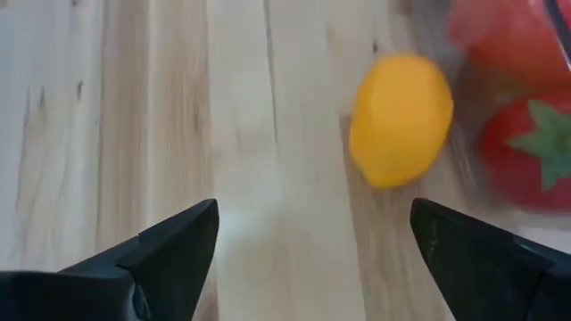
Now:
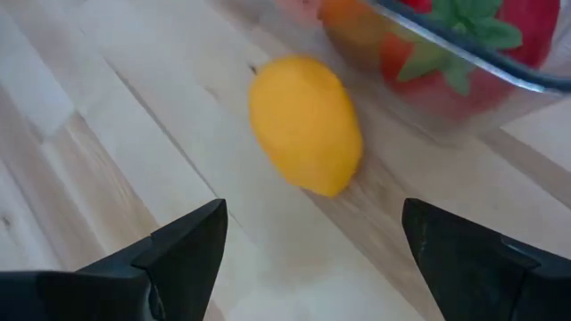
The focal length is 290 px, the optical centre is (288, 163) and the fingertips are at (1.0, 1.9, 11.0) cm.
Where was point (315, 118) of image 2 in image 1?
[419, 122]
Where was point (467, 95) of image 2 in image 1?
[546, 190]
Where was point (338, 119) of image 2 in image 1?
[433, 137]
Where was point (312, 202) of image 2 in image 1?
[346, 180]
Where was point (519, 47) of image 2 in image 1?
out of view
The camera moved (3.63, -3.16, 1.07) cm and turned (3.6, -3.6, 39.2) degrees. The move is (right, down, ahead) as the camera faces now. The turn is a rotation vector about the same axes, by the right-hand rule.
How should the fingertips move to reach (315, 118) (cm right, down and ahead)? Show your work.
Same point in image 1: (419, 122)
Lens distortion: small
With the camera's turn undone = (419, 122) rotated by (-3.6, 3.6, -39.2) degrees = (387, 58)
Shift in x = 387 − 315 = 72 px
Pixels from centre = 387 − 288 = 99 px
Depth = (focal length × move right − pixels from centre × move ahead) ÷ shift = (290 × 3.63 − 99 × 1.07) ÷ 72 = (1052.7 − 105.93) ÷ 72 = 946.77 ÷ 72 = 13.1 cm
Right of the camera = (x − centre x) × depth ÷ focal length = (315 − 288) × 13.1 ÷ 290 = 1.2 cm
Down from the camera = (y − centre y) × depth ÷ focal length = (118 − 163) × 13.1 ÷ 290 = -2.0 cm
From the fingertips = (right, down, depth) − fingertips = (1.2, -2.0, 13.1) − (1.0, 1.9, 11.0) = (0.2, -3.9, 2.1) cm
If I closed now, would that point be between the fingertips? no
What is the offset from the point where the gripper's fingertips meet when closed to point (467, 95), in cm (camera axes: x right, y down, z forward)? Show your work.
Same point in image 1: (546, 190)
Lens distortion: small
With the camera's turn undone = (546, 190) rotated by (-3.6, 3.6, -39.2) degrees = (538, 25)
Shift in x = 538 − 467 = 71 px
Pixels from centre = 538 − 288 = 250 px
Depth = (focal length × move right − pixels from centre × move ahead) ÷ shift = (290 × 3.63 − 250 × 1.07) ÷ 71 = (1052.7 − 267.5) ÷ 71 = 785.2 ÷ 71 = 11.1 cm
Right of the camera = (x − centre x) × depth ÷ focal length = (467 − 288) × 11.1 ÷ 290 = 6.9 cm
Down from the camera = (y − centre y) × depth ÷ focal length = (95 − 163) × 11.1 ÷ 290 = -2.6 cm
From the fingertips = (right, down, depth) − fingertips = (6.9, -2.6, 11.1) − (1.0, 1.9, 11.0) = (5.9, -4.5, 0.1) cm
If I closed now, would that point be between the fingertips? no
